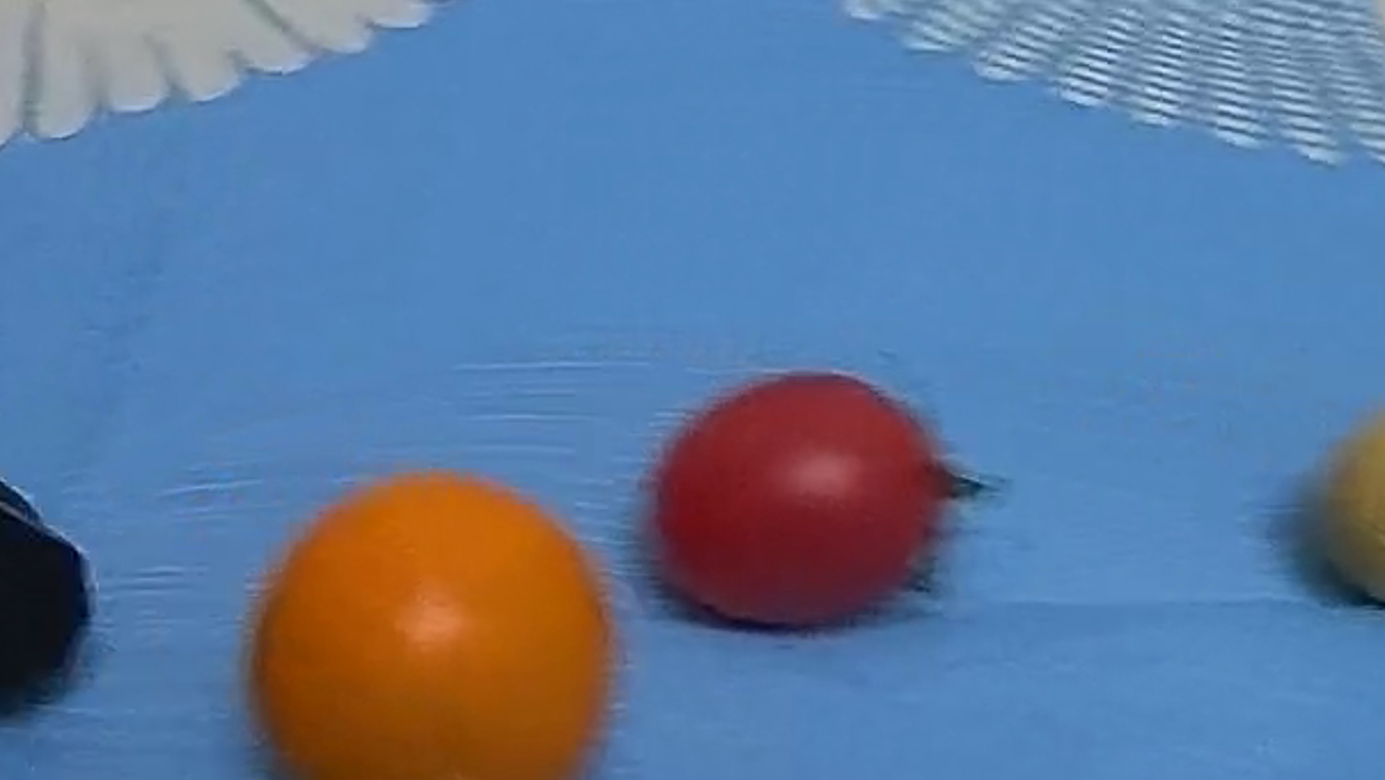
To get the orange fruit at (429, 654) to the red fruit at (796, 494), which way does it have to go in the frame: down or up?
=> Up
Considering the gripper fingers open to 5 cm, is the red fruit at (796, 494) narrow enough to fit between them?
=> Yes
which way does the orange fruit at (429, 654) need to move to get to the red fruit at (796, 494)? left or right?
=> Right
